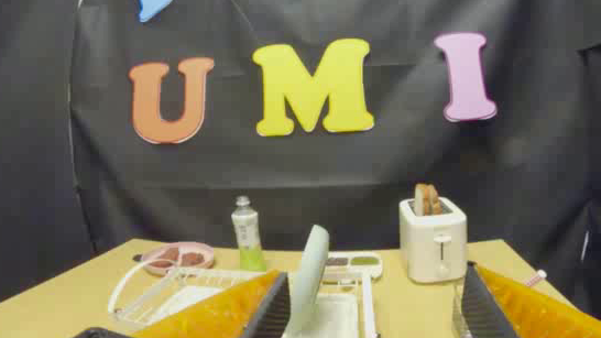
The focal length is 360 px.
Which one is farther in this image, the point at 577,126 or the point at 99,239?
the point at 99,239

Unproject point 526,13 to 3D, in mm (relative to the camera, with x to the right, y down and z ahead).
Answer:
(716, -582, 876)

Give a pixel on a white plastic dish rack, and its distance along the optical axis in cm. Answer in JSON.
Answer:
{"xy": [341, 331], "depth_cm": 52.4}

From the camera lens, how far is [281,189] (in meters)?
1.06

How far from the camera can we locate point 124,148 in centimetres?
108.9

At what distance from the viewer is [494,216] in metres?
0.98

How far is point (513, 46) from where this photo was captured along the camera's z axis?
0.90m

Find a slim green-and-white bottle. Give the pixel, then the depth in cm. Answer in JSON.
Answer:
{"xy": [247, 235], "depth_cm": 83.4}

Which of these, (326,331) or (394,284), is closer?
(326,331)

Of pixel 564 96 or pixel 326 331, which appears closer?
pixel 326 331

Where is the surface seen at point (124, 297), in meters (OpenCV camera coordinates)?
(-0.380, 0.307, 0.620)

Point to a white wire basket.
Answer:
(167, 287)

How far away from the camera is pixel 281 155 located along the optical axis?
1.06 metres

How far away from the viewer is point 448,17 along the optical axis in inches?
37.19

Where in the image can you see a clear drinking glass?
[459,322]

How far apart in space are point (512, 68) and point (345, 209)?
73.0cm

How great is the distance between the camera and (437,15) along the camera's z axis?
3.115 feet

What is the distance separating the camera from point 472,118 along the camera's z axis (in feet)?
3.13

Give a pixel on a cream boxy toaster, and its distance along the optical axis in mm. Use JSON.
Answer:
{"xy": [435, 240], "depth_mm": 663}

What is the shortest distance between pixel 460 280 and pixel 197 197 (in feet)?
2.62

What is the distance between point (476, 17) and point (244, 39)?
29.19 inches

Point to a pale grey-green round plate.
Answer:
(308, 279)

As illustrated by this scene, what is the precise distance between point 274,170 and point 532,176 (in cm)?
79.5
